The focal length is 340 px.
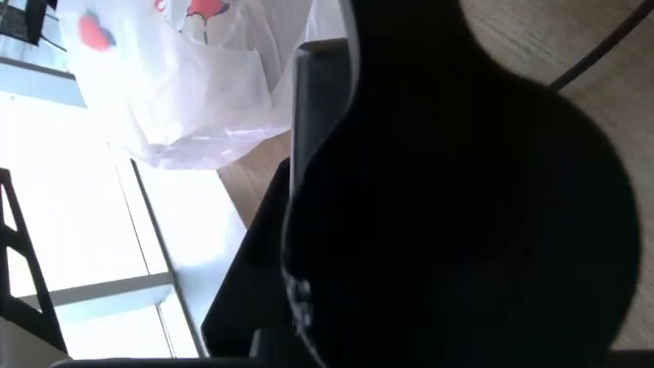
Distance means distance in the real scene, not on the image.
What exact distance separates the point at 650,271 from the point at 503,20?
14.0 cm

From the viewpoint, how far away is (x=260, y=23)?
30.4 centimetres

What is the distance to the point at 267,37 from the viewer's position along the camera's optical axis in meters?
0.297

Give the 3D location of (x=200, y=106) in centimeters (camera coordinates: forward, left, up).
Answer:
(30.5, 11.6, 6.9)

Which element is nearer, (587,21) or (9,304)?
(587,21)

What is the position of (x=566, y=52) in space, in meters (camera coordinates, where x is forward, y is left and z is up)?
(0.163, -0.118, 0.063)

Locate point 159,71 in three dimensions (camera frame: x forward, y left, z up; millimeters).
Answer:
(285, 145, 96)

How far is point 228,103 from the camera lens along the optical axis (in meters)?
0.298

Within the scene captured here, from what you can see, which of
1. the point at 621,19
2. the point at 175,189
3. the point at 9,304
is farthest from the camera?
the point at 175,189

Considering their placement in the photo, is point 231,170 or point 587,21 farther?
point 231,170

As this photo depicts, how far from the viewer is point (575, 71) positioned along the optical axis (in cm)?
15.5

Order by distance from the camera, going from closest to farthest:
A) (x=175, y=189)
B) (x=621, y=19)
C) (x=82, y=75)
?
(x=621, y=19), (x=82, y=75), (x=175, y=189)

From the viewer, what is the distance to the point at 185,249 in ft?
5.453

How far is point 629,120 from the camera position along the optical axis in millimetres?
147

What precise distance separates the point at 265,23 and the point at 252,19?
0.72 inches

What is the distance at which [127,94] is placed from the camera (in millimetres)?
269

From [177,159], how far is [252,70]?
0.105 m

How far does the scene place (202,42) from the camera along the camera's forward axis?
0.319m

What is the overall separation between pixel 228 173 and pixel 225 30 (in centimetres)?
14.2

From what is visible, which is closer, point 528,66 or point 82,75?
point 528,66

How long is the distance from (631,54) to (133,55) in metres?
0.324

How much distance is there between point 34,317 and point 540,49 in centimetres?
46.4

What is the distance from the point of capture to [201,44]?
1.039ft
